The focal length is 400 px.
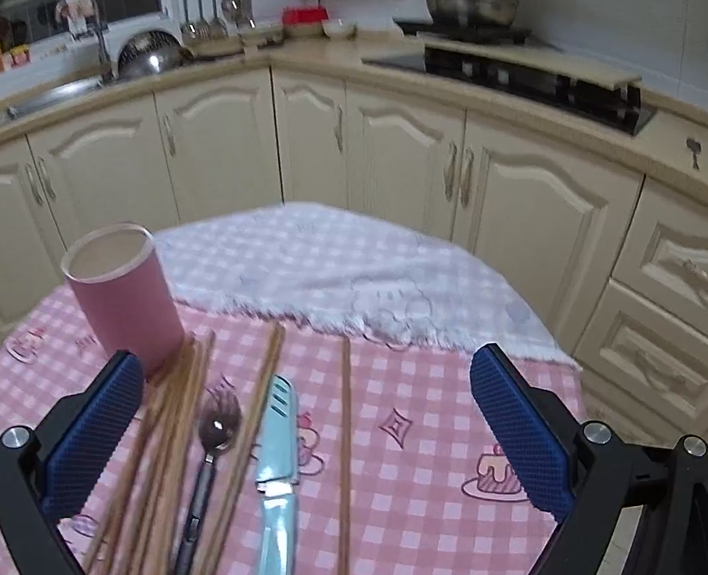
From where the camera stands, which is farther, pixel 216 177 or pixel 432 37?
pixel 216 177

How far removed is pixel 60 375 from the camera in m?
0.307

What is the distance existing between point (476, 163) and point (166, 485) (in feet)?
2.717

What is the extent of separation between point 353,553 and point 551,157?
2.402 feet

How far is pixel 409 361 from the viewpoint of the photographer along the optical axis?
13.66 inches

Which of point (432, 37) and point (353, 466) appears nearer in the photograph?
point (353, 466)

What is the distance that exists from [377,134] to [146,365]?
35.34 inches

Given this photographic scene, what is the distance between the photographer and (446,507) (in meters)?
0.244

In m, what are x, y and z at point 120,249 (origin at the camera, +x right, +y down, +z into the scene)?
(-0.203, -0.029, 0.312)

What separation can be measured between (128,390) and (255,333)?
277 millimetres

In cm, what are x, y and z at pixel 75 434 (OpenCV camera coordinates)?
(-5.7, 3.4, 6.7)

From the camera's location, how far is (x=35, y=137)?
0.851m

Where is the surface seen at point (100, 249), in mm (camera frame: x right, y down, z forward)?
(-220, -28, 304)

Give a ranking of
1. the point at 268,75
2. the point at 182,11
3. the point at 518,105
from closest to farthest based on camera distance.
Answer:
the point at 518,105, the point at 268,75, the point at 182,11

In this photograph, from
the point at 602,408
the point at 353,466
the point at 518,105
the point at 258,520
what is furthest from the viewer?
the point at 602,408

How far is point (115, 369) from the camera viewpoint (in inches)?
3.64

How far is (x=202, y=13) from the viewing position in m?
1.436

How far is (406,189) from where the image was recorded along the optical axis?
1.048 m

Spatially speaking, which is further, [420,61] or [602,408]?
[420,61]

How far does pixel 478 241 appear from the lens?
3.079 ft

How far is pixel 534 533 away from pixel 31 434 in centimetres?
28.4

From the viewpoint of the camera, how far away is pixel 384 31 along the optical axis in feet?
4.908

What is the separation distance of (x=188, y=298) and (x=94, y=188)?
0.985m
